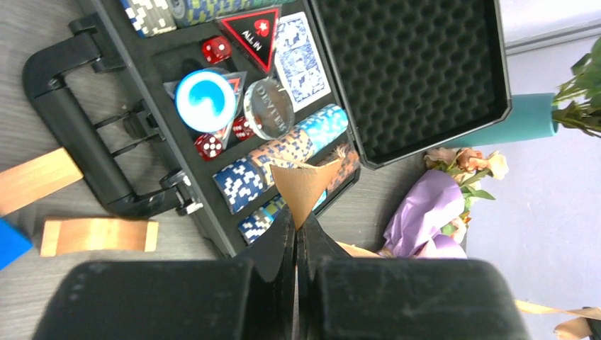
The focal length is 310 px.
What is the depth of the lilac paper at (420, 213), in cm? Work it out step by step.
True size: about 11.2 cm
Endpoints: (395, 213), (461, 213)
Apparent size = 461 - 395 = 66 px
Depth = focal length * true size / apparent size = 310 * 11.2 / 66 = 52.6 cm
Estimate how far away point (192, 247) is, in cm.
30.0
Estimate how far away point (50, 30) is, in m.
0.224
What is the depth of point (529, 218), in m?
0.758
